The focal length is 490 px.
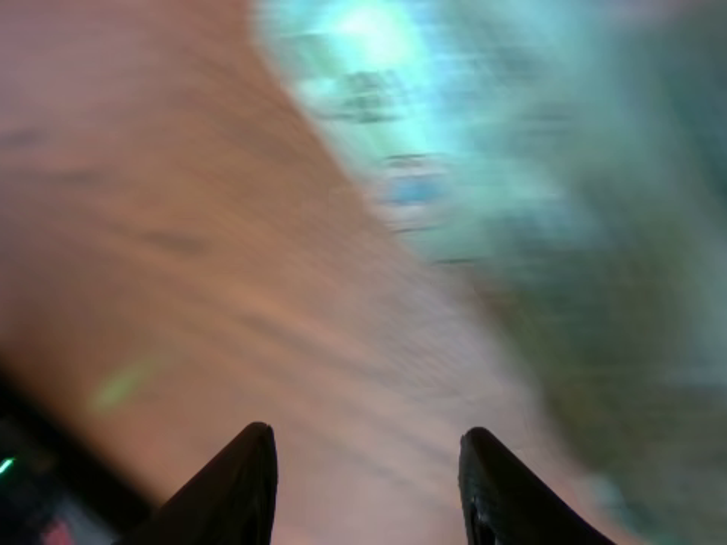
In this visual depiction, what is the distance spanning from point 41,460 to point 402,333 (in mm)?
269

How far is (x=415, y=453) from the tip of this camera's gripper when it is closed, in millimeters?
63

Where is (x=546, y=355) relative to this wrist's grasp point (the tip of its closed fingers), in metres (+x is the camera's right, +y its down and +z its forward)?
(0.041, -0.015, 0.019)

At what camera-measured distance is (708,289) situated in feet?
0.293

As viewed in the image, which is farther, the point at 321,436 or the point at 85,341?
the point at 85,341

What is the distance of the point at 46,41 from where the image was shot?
0.152 meters

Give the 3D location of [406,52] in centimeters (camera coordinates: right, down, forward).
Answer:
(0.9, -4.4, 9.8)

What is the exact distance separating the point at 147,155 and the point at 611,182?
13.1 centimetres

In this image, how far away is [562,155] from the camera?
3.62 inches

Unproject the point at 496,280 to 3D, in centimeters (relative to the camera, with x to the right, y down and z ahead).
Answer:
(3.0, 0.2, 11.1)

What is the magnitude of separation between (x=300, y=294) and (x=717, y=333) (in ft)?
0.334

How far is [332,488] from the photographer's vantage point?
18.6 cm

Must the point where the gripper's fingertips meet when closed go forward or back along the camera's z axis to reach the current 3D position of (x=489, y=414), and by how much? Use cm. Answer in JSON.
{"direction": "forward", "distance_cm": 3.5}

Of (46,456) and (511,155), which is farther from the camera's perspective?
(46,456)

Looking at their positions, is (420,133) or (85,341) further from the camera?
(85,341)

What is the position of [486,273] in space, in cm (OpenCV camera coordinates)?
(2.8, 0.0, 11.1)

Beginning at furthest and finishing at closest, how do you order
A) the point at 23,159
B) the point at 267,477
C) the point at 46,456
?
1. the point at 46,456
2. the point at 23,159
3. the point at 267,477

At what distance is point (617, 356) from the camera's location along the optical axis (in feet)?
0.344

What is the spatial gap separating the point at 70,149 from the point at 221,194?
71 mm

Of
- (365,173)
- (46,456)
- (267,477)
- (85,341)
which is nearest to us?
(267,477)

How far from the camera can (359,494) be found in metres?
0.178

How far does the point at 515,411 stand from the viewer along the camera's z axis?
12.5cm

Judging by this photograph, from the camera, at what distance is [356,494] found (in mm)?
180

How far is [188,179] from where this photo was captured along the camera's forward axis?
0.148 m

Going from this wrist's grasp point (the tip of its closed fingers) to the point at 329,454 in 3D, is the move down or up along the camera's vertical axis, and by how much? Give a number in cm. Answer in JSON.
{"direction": "down", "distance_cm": 3.1}

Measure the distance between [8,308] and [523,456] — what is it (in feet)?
0.907

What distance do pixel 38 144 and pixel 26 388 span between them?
8.05 inches
